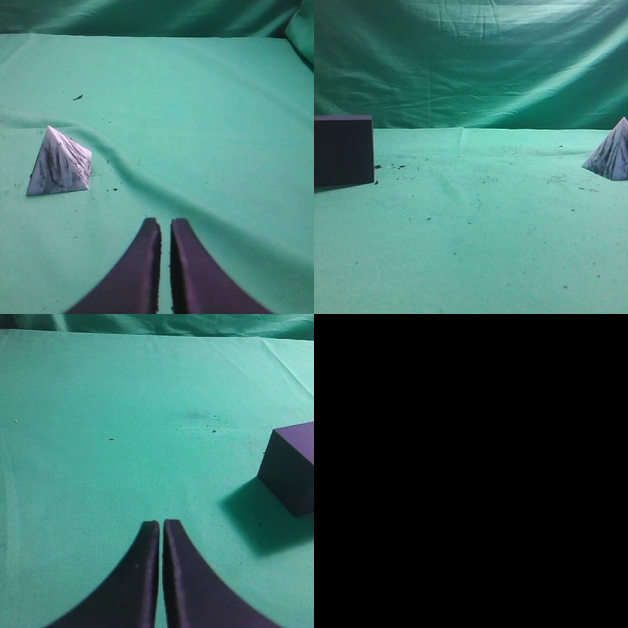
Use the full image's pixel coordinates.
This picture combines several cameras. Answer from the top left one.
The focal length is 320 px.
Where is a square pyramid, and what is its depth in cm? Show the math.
Position in the image: (60, 164)
Edges: (36, 160), (90, 178)
Apparent size = √((90 − 36)² + (178 − 160)²) = 57 px
Physical size ≈ 5.5 cm
Depth = focal length × physical size / apparent size = 320 × 5.5 / 57 = 30.9 cm
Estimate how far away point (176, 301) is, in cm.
9.3
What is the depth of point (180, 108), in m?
0.45
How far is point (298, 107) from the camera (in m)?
0.45
